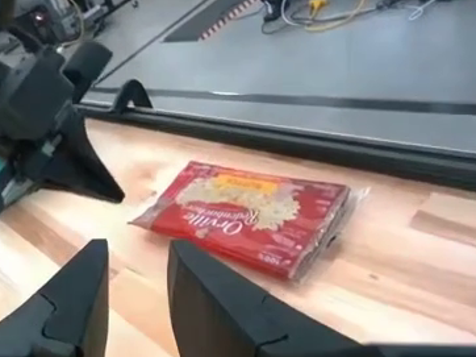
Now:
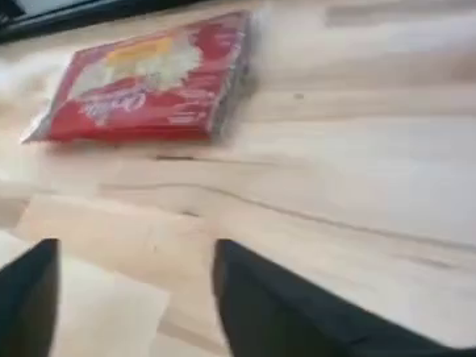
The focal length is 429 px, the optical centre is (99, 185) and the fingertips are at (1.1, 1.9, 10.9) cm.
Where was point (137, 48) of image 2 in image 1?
[245, 181]
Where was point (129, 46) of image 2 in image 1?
[238, 177]
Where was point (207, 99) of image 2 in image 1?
[294, 250]
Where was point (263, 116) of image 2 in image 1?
[337, 281]
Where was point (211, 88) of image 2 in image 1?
[300, 242]
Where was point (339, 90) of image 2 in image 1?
[411, 285]
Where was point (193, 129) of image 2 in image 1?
[276, 270]
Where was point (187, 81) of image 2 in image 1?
[281, 227]
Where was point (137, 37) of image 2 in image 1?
[247, 171]
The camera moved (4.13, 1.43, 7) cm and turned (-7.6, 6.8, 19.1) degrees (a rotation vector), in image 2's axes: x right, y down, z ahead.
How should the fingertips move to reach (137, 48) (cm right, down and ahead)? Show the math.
In image 1: (245, 181)
Lens distortion: small
Corrected for the turn = (245, 181) rotated by (7.6, -6.8, -19.1) degrees = (174, 87)
Parallax in y = 87 - 48 = 39 px
Pixels from centre = 87 - 185 = -98 px
Depth = (focal length * move down - pixels from centre * move ahead) / parallax = (429 * 1.43 - (-98) * 7) / 39 = (613.47 - (-686)) / 39 = 1299.47 / 39 = 33.3 cm
Right of the camera = (x - centre x) * depth / focal length = (137 - 99) * 33.3 / 429 = 2.9 cm
Down from the camera = (y - centre y) * depth / focal length = (48 - 185) * 33.3 / 429 = -10.6 cm
Offset = (right, down, depth) - fingertips = (2.9, -10.6, 33.3) - (1.1, 1.9, 10.9) = (1.8, -12.5, 22.4) cm
Between the fingers? no
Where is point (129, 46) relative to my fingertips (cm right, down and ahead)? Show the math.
In image 1: (238, 177)
Lens distortion: small
Corrected for the turn = (238, 177) rotated by (7.6, -6.8, -19.1) degrees = (167, 85)
Parallax in y = 85 - 46 = 39 px
Pixels from centre = 85 - 185 = -100 px
Depth = (focal length * move down - pixels from centre * move ahead) / parallax = (429 * 1.43 - (-100) * 7) / 39 = (613.47 - (-700)) / 39 = 1313.47 / 39 = 33.7 cm
Right of the camera = (x - centre x) * depth / focal length = (129 - 99) * 33.7 / 429 = 2.4 cm
Down from the camera = (y - centre y) * depth / focal length = (46 - 185) * 33.7 / 429 = -10.9 cm
Offset = (right, down, depth) - fingertips = (2.4, -10.9, 33.7) - (1.1, 1.9, 10.9) = (1.3, -12.8, 22.8) cm
Between the fingers? no
